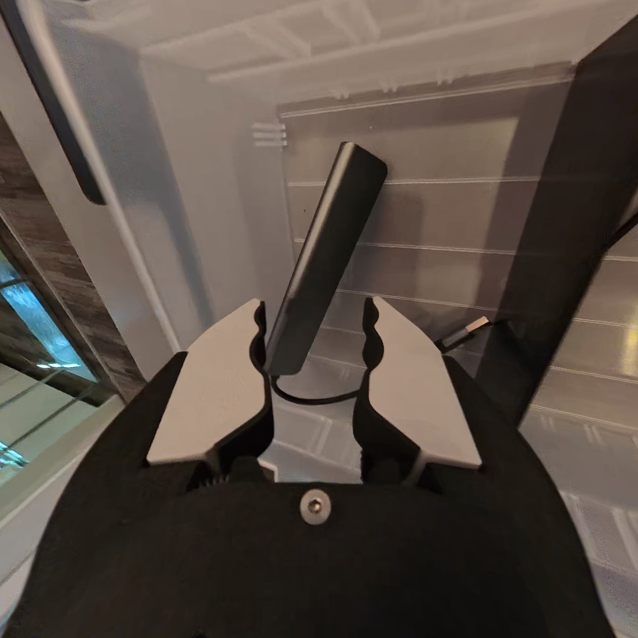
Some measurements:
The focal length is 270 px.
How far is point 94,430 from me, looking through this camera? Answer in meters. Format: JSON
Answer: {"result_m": 2.591}
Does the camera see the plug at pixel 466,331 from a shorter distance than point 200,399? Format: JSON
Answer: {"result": false}
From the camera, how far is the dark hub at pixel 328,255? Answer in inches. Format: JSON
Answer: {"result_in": 5.7}
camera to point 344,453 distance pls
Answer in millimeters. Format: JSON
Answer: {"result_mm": 174}
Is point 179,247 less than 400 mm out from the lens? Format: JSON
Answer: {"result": true}
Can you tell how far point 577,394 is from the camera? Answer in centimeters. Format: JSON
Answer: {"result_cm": 16.6}
